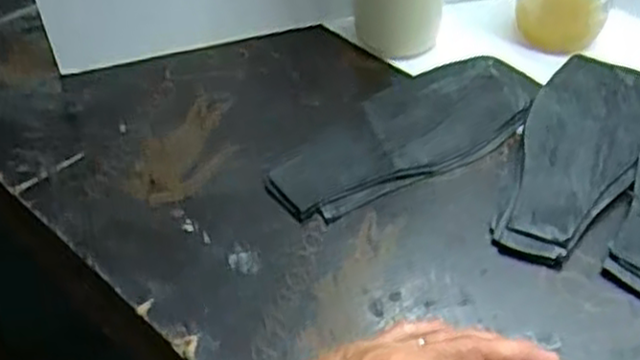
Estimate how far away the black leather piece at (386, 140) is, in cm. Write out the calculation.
Edge pixels: (269, 192), (531, 79)
Real size ≈ 18.7 cm
Size in pixels = sqrt((531 - 269)^2 + (192 - 79)^2) = 285 px
Focal length ≈ 760 px
Depth = focal length * real size / size in pixels = 760 * 18.7 / 285 = 49.9 cm
